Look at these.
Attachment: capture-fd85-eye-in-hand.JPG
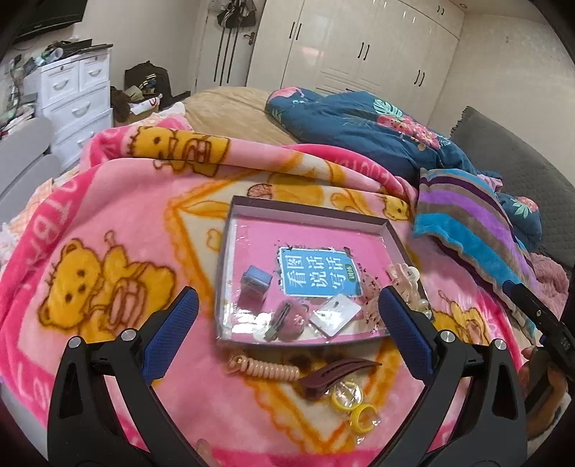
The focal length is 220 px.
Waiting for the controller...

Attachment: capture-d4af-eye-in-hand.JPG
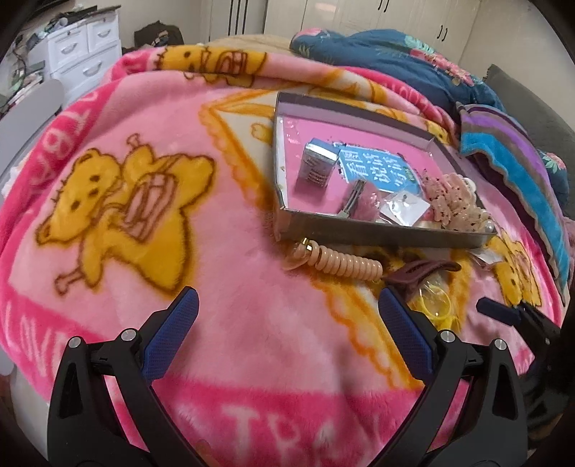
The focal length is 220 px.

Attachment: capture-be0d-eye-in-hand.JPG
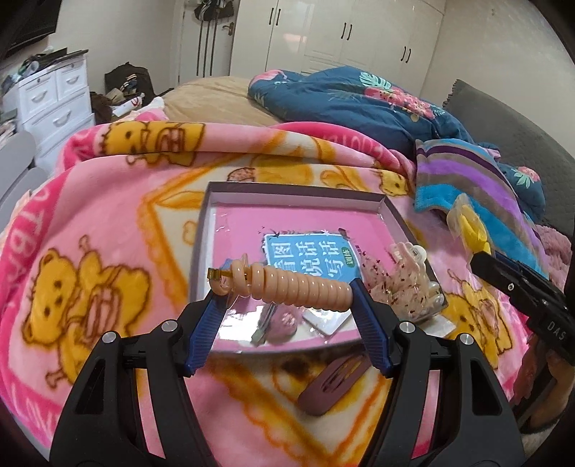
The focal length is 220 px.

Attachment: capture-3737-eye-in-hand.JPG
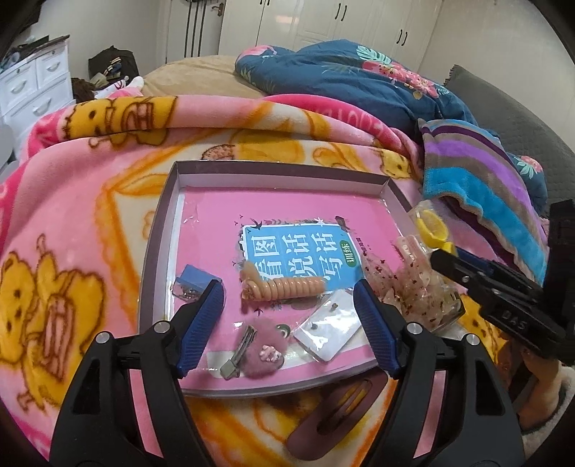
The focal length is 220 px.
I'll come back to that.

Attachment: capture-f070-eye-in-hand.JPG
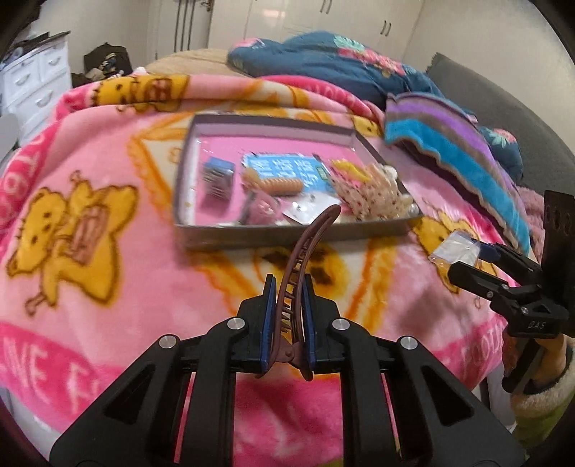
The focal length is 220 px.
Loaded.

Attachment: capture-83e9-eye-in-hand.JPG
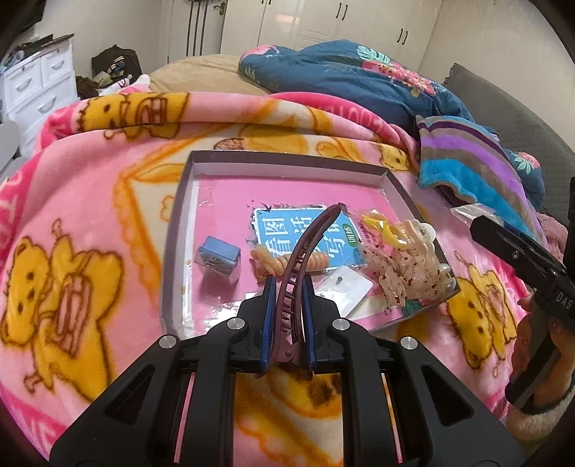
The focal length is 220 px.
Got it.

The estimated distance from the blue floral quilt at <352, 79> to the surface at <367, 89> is five centimetres.
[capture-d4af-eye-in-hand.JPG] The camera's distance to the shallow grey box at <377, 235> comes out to eighteen centimetres.
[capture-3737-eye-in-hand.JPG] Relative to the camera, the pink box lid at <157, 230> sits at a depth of seventeen centimetres.
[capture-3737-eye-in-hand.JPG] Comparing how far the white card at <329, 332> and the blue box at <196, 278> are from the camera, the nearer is the blue box.
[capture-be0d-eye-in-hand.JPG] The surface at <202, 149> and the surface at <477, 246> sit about forty-three centimetres from each other.
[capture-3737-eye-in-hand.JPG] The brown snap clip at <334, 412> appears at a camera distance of twelve centimetres.
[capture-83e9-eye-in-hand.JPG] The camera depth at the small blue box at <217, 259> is sixteen centimetres.
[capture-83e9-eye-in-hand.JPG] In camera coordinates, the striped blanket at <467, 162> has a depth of twenty-seven centimetres.
